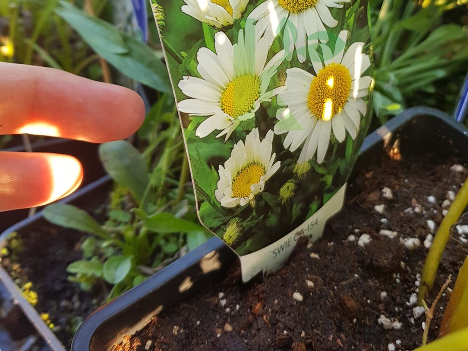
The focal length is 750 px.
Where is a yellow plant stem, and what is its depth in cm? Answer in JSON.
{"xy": [459, 208], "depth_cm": 20.1}
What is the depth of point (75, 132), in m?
0.232
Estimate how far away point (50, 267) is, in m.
0.266
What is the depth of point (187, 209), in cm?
25.3
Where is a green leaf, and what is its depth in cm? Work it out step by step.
Pixel: (117, 48)
Endpoints: (59, 5), (170, 87)
Apparent size = √((170 − 59)² + (87 − 5)²) = 138 px
Actual size ≈ 4.7 cm
Depth = focal length × actual size ÷ apparent size = 750 × 4.7 ÷ 138 = 25.5 cm
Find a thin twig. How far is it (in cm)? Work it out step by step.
Pixel: (432, 309)
Endpoints: (423, 344), (449, 275)
Apparent size = √((449 − 423)² + (344 − 275)²) = 74 px
Actual size ≈ 1.7 cm
Depth = focal length × actual size ÷ apparent size = 750 × 1.7 ÷ 74 = 17.2 cm
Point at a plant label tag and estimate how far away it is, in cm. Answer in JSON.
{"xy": [259, 25], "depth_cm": 19.7}
